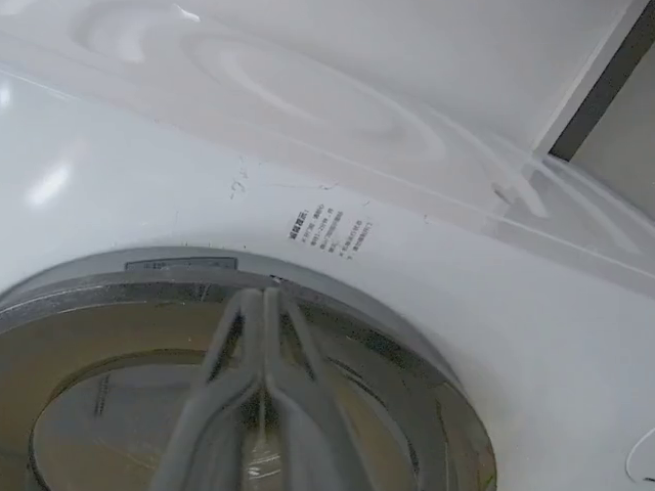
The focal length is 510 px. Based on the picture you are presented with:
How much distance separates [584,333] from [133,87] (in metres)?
0.356

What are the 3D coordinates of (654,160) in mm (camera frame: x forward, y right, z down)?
(733, 429, -112)

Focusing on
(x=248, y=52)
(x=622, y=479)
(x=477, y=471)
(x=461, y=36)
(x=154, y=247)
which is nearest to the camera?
(x=154, y=247)

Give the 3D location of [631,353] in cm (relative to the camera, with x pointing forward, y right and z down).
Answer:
(40.5, 22.7, 8.2)

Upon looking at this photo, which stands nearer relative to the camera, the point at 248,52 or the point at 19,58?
the point at 19,58

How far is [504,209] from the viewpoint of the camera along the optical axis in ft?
1.330

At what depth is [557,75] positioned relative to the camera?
813mm

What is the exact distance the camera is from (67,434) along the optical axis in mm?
407

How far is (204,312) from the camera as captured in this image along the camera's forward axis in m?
0.307

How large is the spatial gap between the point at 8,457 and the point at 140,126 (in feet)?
1.044

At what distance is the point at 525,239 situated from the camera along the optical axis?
1.208ft

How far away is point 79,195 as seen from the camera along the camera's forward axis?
0.981ft

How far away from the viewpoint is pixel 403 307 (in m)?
0.362

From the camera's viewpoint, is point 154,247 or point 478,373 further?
point 478,373

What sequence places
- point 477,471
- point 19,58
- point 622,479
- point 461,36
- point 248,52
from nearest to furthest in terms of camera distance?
point 19,58
point 477,471
point 622,479
point 248,52
point 461,36

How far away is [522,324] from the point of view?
14.99 inches

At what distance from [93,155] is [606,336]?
37.7 centimetres

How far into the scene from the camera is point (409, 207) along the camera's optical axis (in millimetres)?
328

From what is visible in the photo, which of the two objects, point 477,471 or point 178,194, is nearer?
point 178,194

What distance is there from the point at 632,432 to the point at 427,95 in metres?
0.536

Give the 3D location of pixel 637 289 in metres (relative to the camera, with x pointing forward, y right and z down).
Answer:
(0.381, 0.215, 0.032)

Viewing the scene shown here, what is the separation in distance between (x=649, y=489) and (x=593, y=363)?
7.65 inches

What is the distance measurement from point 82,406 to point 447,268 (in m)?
0.308
